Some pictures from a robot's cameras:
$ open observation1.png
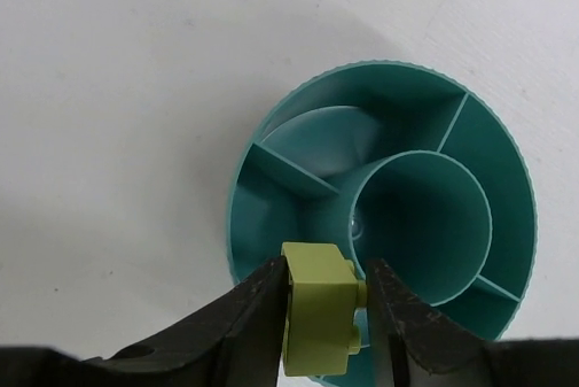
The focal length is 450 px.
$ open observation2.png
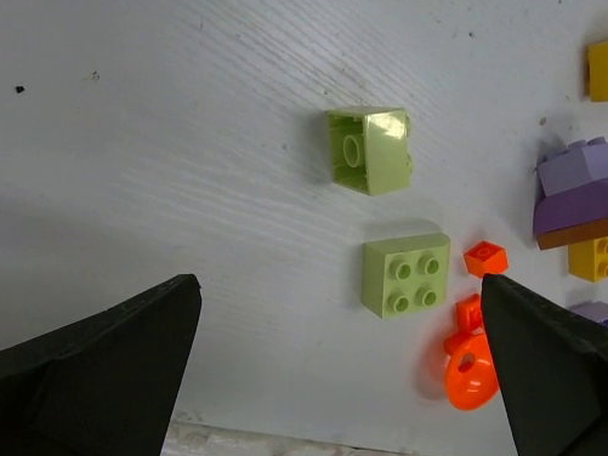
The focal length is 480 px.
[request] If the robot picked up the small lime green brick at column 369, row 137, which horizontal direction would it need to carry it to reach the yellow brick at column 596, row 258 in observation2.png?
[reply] right
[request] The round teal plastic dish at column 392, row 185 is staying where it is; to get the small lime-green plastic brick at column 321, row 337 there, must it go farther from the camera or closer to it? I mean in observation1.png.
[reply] farther
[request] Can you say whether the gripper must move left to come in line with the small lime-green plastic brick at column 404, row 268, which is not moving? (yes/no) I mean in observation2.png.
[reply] no
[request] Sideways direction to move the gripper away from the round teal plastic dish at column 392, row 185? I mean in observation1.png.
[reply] left
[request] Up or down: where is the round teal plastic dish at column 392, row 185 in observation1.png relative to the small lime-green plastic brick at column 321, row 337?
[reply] up
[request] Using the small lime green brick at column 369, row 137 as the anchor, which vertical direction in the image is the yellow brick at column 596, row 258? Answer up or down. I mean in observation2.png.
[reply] down
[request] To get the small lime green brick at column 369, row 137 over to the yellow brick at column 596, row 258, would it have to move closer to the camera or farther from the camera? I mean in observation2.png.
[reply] farther
